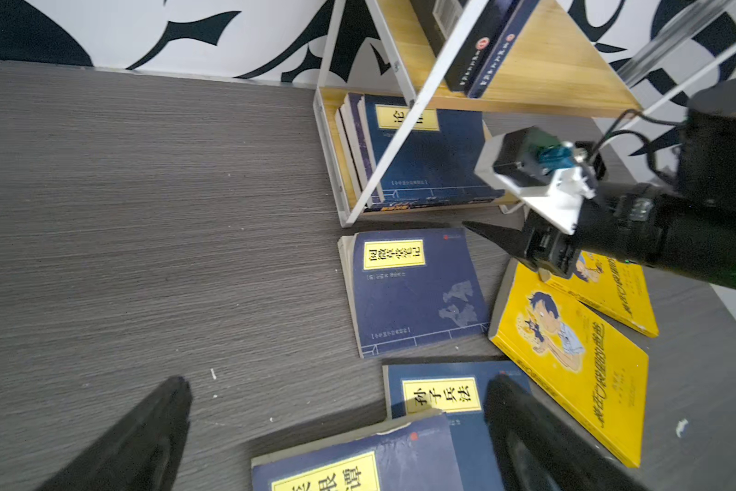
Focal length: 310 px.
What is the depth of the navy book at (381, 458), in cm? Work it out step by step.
Real span ≈ 18.4 cm
Endpoints: (254, 458), (455, 458)
Apparent span = 455 - 254 = 201 px
Depth = focal length * real span / apparent span = 310 * 18.4 / 201 = 28.4 cm
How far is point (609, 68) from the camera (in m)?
0.354
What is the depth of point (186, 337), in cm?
29.8
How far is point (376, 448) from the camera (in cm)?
27.8
